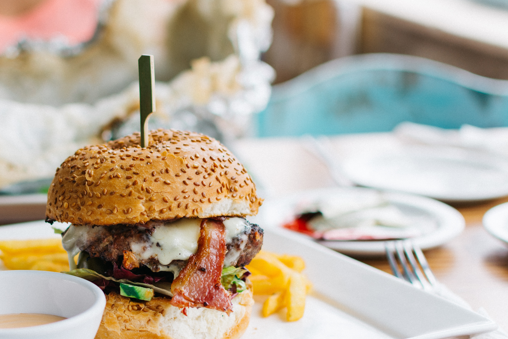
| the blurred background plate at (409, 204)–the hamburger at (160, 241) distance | 0.288 m |
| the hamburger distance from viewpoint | 0.448 m |
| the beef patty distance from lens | 0.449 m |
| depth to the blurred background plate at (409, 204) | 0.655 m |
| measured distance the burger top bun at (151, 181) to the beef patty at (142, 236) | 0.031 m |
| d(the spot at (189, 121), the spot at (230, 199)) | 0.385 m |
